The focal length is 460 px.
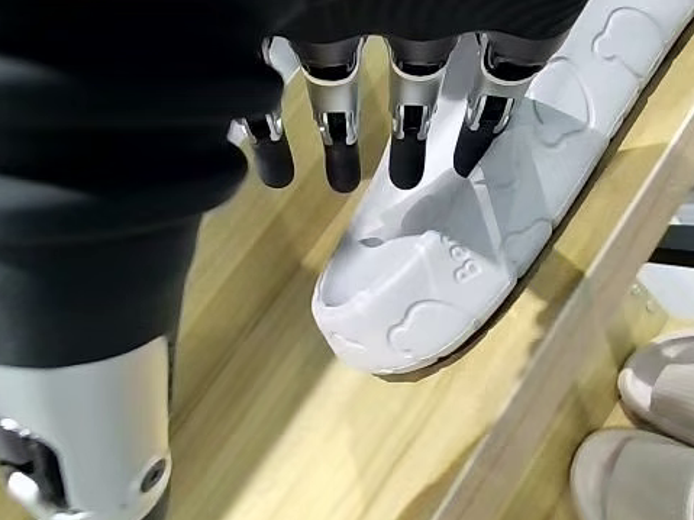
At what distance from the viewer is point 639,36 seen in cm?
14.2

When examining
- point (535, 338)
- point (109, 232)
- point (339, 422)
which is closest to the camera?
point (109, 232)

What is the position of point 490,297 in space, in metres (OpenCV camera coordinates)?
(0.044, 0.011, 0.137)

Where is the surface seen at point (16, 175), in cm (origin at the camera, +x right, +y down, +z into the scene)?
(-3.4, -0.9, 4.9)

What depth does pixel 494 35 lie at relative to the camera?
97mm

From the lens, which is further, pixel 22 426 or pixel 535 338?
pixel 535 338

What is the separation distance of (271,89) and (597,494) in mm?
364

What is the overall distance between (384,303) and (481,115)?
0.064 meters

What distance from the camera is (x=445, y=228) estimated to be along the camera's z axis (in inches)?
5.69

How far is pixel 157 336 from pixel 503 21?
7.7cm

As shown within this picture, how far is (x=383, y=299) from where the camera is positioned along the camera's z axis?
0.477 feet

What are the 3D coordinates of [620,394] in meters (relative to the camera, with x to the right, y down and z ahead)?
(0.227, 0.111, 0.371)

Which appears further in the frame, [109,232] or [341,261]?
[341,261]

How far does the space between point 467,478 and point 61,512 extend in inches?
3.81

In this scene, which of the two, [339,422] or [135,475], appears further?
[339,422]

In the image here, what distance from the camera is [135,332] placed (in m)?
0.063

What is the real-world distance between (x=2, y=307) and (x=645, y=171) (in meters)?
0.154

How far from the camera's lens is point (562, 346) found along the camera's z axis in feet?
0.428

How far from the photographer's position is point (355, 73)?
13.0cm

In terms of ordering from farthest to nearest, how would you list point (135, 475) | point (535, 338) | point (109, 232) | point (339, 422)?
point (339, 422), point (535, 338), point (135, 475), point (109, 232)

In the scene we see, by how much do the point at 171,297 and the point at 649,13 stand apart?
0.169 m

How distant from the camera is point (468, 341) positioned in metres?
0.149

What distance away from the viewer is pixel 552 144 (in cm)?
13.8
